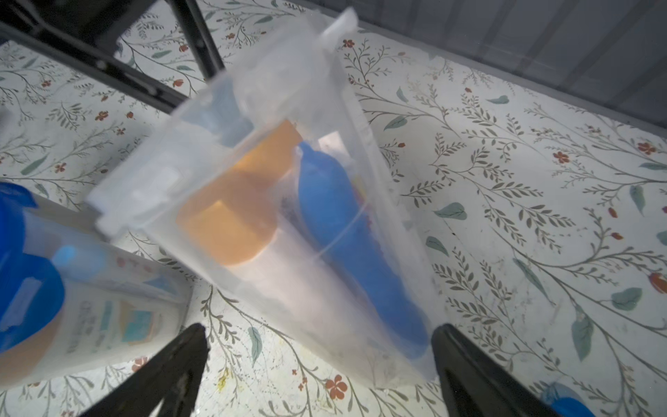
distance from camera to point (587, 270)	21.4 cm
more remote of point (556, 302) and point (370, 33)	point (370, 33)
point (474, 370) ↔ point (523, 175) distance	26.9 cm
